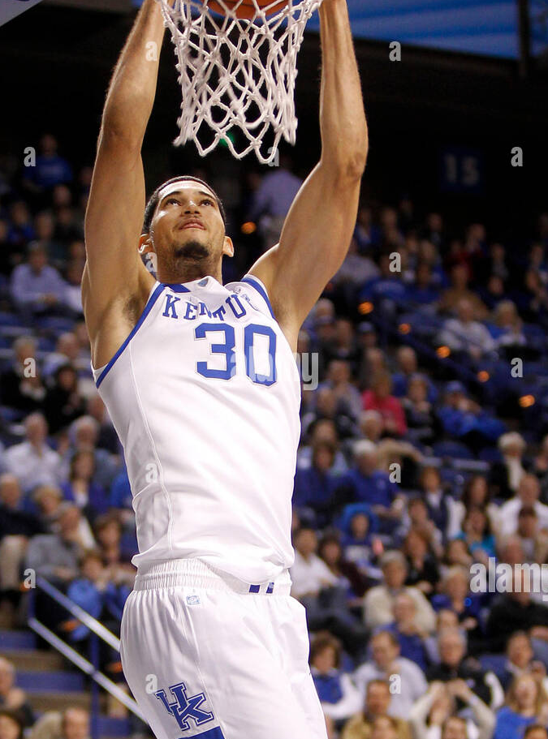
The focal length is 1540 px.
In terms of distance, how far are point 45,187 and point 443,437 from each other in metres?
3.45

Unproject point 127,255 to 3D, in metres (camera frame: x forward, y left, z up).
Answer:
(3.58, 0.34, 0.26)

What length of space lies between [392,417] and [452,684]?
8.24ft

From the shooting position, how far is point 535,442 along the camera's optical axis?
37.6 feet

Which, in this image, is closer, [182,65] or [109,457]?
[182,65]

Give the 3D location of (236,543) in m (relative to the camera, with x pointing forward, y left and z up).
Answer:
(3.40, 0.08, -0.39)

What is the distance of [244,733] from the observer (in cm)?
321

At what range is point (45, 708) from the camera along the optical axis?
828cm

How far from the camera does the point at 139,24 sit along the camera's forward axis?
371 cm

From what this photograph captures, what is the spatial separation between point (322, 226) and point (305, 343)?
21.9 feet

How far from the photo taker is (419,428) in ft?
35.0

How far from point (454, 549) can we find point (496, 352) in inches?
114

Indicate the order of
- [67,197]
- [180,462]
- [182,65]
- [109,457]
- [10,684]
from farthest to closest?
[67,197] → [109,457] → [10,684] → [182,65] → [180,462]

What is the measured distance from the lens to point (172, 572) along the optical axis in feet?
11.1

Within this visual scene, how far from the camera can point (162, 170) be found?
12833 millimetres

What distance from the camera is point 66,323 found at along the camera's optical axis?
1023cm

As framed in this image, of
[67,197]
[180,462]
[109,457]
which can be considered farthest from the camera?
[67,197]

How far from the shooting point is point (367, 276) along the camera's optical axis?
1189 cm

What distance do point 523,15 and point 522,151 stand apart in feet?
5.75

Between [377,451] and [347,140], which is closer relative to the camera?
[347,140]

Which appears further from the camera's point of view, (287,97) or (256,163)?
(256,163)

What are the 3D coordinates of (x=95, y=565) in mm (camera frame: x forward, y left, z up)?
(8236, 955, -1050)

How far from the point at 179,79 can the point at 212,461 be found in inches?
47.0
